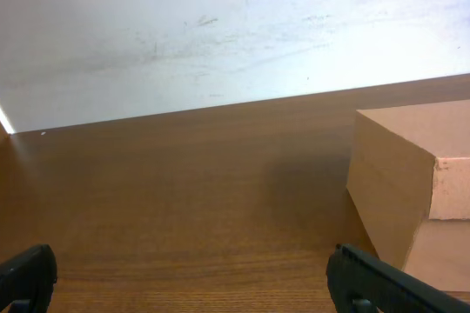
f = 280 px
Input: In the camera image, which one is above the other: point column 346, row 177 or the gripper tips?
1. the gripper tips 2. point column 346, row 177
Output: 2
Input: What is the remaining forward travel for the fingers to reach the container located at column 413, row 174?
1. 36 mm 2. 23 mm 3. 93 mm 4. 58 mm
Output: 3
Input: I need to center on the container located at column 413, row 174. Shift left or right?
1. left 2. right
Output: 2
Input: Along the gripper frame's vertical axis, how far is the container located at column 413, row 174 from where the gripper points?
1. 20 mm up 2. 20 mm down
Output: 2
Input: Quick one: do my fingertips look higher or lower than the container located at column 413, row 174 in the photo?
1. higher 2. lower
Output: 2
